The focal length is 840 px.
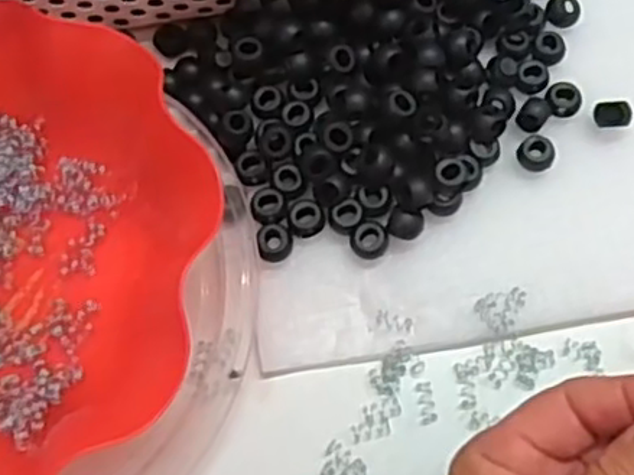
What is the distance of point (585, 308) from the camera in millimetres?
380

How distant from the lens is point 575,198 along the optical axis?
1.293 feet

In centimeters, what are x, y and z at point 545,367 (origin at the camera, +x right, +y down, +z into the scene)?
(10.2, 5.6, 38.1)

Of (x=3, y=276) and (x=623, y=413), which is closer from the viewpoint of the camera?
(x=623, y=413)

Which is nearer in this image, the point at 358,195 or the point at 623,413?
the point at 623,413

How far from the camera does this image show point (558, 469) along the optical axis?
307 mm

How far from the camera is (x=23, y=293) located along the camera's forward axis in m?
0.41

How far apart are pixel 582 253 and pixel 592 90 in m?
0.08

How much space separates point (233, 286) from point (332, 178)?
67 millimetres

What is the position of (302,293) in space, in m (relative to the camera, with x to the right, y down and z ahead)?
(-0.006, 0.025, 0.396)

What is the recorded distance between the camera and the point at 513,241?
38.7 cm

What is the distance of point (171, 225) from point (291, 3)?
0.12 metres

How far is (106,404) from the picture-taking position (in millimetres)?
353

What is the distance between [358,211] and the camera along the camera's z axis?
392mm

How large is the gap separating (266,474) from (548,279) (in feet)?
0.49

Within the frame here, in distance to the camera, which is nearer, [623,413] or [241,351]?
[623,413]

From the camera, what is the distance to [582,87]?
0.41m

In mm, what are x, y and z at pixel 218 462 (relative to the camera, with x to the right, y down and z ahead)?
(-41, 94, 382)

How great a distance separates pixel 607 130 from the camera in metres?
0.40

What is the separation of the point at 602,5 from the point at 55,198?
29.6cm

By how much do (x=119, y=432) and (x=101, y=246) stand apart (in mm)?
106
